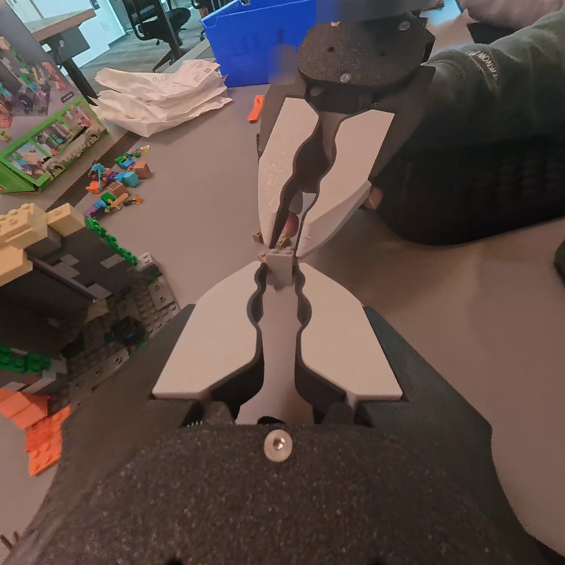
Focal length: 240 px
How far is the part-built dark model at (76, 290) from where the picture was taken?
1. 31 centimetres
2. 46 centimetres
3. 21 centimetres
3.
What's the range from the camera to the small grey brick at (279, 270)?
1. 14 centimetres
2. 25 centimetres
1.
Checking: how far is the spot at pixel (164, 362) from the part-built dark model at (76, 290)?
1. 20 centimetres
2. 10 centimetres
1.
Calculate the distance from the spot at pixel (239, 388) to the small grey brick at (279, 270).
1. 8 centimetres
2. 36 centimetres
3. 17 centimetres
1.
